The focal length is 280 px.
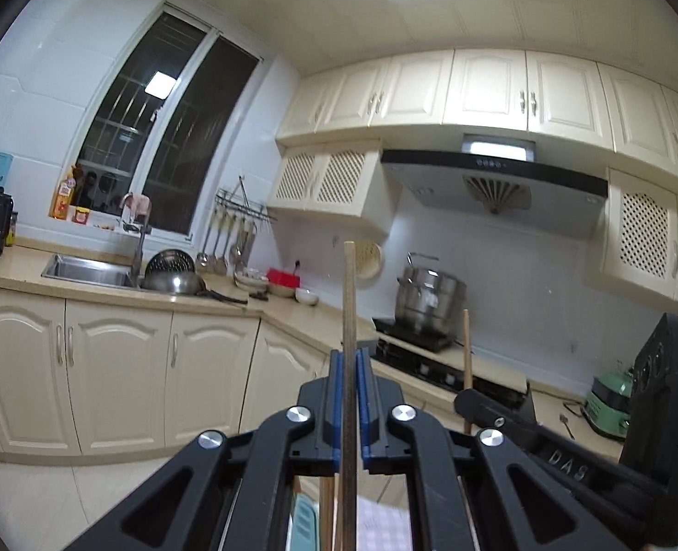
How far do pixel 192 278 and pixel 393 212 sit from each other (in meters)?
1.092

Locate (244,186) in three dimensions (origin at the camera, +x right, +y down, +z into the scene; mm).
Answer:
(-584, -551, 1635)

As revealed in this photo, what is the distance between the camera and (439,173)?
101.7 centimetres

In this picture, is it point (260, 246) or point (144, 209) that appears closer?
point (144, 209)

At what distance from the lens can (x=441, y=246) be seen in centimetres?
140.0

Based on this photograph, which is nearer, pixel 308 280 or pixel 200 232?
pixel 200 232

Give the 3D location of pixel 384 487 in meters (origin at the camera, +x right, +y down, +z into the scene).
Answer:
(0.154, 0.736, 0.779)

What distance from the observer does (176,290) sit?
3.387ft

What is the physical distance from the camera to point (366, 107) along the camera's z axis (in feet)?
4.176

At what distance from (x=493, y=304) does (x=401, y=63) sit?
1.343 meters

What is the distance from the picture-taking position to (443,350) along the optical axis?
40.35 inches

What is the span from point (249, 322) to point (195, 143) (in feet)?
3.582

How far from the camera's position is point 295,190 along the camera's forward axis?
5.394 feet

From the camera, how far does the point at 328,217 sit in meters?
1.595

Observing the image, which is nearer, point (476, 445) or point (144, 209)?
point (476, 445)

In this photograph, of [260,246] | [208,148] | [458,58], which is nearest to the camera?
[458,58]

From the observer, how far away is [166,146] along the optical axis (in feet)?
4.103

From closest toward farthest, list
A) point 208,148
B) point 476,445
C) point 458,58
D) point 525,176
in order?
point 476,445 < point 525,176 < point 458,58 < point 208,148

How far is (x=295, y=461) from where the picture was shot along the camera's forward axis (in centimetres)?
6.3

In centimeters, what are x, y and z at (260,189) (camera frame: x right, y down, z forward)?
(-50.5, -55.7, 172.1)

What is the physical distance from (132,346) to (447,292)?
3.903ft

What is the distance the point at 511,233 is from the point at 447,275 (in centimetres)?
49.3

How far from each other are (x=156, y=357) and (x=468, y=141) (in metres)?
1.500
